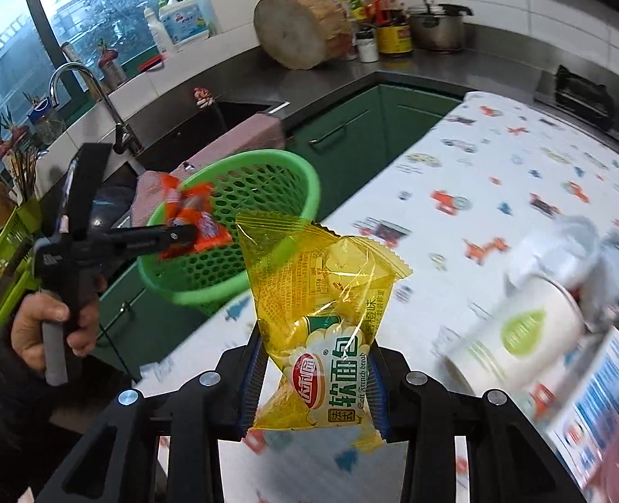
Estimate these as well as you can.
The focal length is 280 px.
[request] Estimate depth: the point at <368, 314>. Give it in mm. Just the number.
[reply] 94
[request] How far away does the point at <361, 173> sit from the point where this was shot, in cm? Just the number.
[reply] 82.7
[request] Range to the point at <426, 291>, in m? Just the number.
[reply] 0.220
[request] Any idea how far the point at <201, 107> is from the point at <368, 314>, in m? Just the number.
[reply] 0.934
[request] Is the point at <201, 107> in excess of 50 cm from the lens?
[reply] Yes
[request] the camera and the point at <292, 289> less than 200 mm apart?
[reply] Yes
